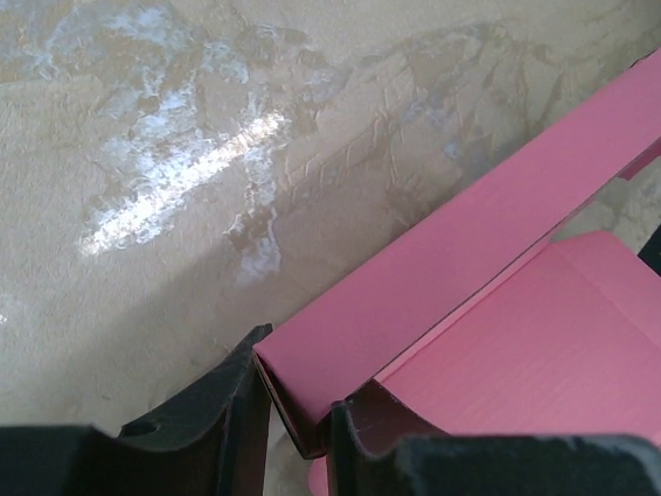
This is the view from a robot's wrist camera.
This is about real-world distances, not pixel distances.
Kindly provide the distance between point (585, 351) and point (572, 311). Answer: about 0.6 inches
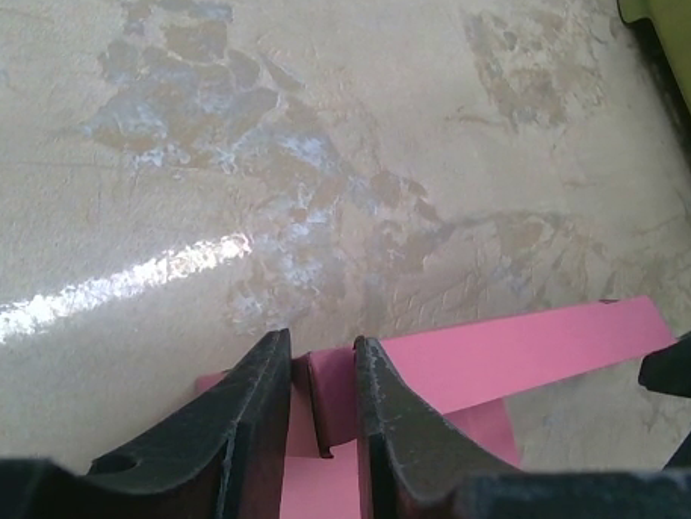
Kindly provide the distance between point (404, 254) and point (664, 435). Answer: about 8.4 inches
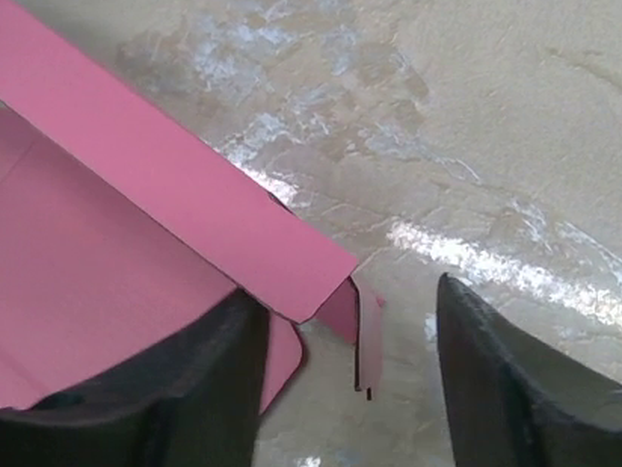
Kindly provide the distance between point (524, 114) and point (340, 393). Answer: about 4.8 inches
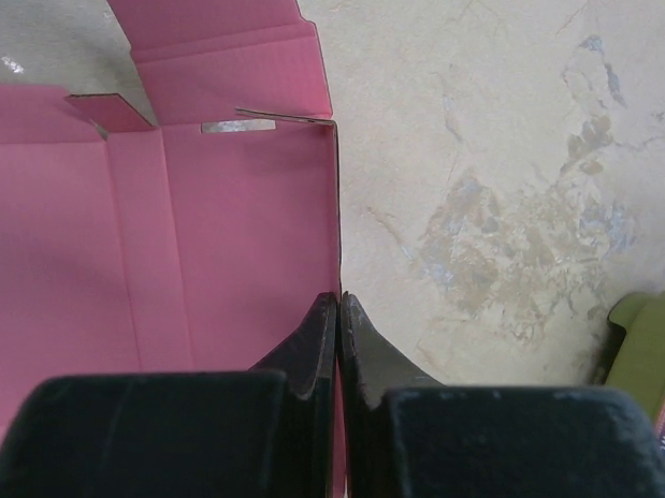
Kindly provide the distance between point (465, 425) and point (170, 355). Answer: about 7.6 inches
